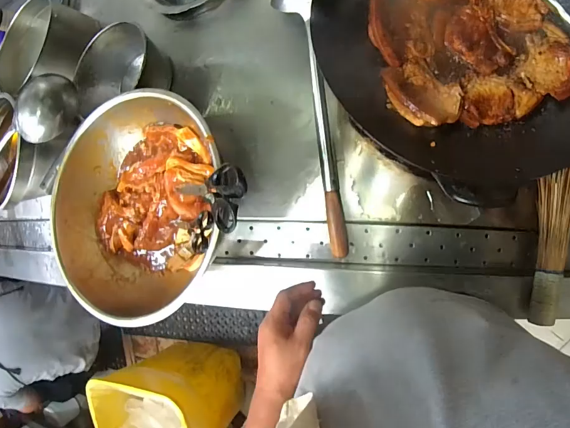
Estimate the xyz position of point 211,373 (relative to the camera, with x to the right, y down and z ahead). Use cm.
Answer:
(-27.9, 54.1, 125.5)

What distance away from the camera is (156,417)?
1111 millimetres

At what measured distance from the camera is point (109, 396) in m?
1.10

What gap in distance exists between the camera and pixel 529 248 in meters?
0.56

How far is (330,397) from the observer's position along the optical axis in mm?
305

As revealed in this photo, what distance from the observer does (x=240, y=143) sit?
69.4 cm

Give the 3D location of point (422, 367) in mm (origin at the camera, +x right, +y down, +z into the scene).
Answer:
(104, 121, 271)

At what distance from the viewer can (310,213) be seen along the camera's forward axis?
65.4 cm

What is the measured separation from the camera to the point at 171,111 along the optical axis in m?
0.60

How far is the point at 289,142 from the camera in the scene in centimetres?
65.7

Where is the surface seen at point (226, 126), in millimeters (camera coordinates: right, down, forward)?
(-113, -161, 696)

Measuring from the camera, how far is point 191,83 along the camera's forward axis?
70.0 cm

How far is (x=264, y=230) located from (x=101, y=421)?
987mm
